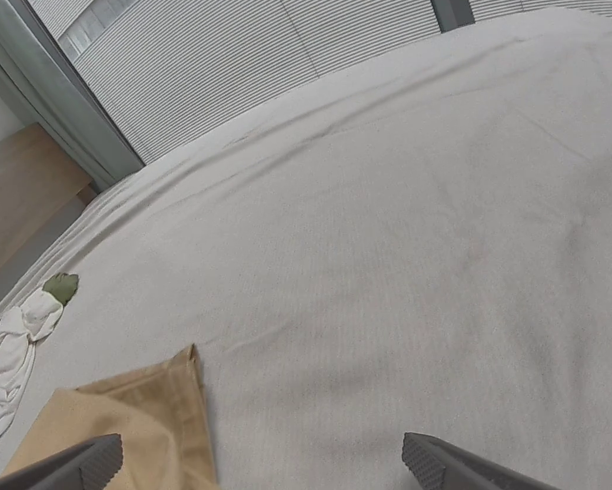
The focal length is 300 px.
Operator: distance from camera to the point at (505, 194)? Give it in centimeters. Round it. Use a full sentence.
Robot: The point at (505, 194) has a depth from the camera of 19 centimeters.
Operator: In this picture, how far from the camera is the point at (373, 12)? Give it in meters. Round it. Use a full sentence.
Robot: In camera coordinates, the point at (373, 12) has a depth of 0.93 meters.
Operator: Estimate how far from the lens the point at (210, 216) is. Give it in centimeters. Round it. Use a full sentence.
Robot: The point at (210, 216) lies at roughly 37 centimeters from the camera.
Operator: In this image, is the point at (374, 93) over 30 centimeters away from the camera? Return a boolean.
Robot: True
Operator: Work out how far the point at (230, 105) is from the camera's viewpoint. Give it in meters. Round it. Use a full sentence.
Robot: From where the picture was taken, the point at (230, 105) is about 1.13 meters away.
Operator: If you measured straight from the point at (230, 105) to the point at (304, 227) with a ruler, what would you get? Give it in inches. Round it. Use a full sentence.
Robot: The point at (230, 105) and the point at (304, 227) are 42 inches apart.
